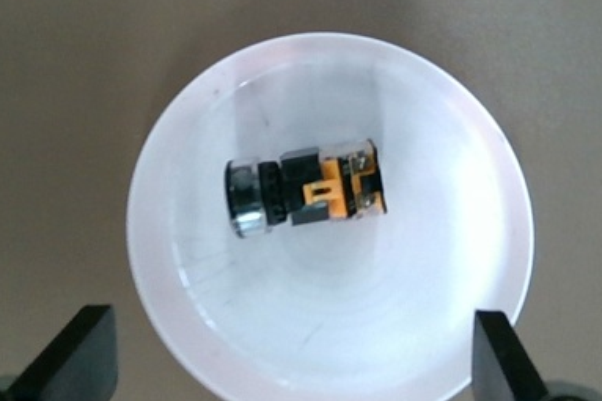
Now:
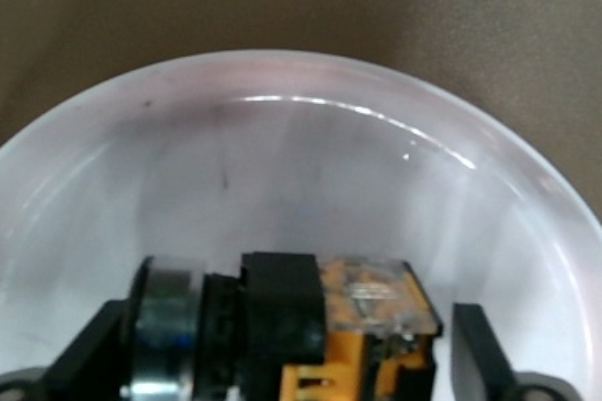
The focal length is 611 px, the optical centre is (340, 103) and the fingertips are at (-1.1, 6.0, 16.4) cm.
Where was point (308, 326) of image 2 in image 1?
[310, 164]
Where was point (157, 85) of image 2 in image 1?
[218, 78]
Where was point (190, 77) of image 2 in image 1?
[233, 68]
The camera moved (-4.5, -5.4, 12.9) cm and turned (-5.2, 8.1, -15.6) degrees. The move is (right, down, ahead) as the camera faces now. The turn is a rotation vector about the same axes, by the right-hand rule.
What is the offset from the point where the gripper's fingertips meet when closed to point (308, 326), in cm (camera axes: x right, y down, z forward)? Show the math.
Match in image 1: (310, 164)
Lens distortion: small
Without the rotation = (310, 164) rotated by (5.2, -8.1, 15.6) degrees = (215, 87)
Shift in y = 87 - 326 = -239 px
Pixels from centre = 87 - 103 = -16 px
Depth = (focal length × move down - pixels from centre × move ahead) / shift = (611 × (-5.4) - (-16) × 12.9) / (-239) = (-3299.4 - (-206.4)) / (-239) = -3093 / (-239) = 12.9 cm
Right of the camera = (x - centre x) × depth / focal length = (308 - 340) × 12.9 / 611 = -0.7 cm
Down from the camera = (y - centre y) × depth / focal length = (326 - 103) × 12.9 / 611 = 4.7 cm
From the fingertips = (right, down, depth) - fingertips = (-0.7, 4.7, 12.9) - (-1.1, 6.0, 16.4) = (0.4, -1.3, -3.5) cm
Is that point where the fingertips would close? maybe
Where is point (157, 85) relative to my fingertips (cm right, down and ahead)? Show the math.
Match in image 1: (218, 78)
Lens distortion: small
Without the rotation = (218, 78) rotated by (5.2, -8.1, 15.6) degrees = (144, -25)
Shift in y = -25 - 85 = -110 px
Pixels from centre = -25 - 103 = -128 px
Depth = (focal length × move down - pixels from centre × move ahead) / shift = (611 × (-5.4) - (-128) × 12.9) / (-110) = (-3299.4 - (-1651.2)) / (-110) = -1648.2 / (-110) = 15.0 cm
Right of the camera = (x - centre x) × depth / focal length = (157 - 340) × 15.0 / 611 = -4.5 cm
Down from the camera = (y - centre y) × depth / focal length = (85 - 103) × 15.0 / 611 = -0.4 cm
From the fingertips = (right, down, depth) - fingertips = (-4.5, -0.4, 15.0) - (-1.1, 6.0, 16.4) = (-3.4, -6.4, -1.4) cm
Is that point where the fingertips would close? no
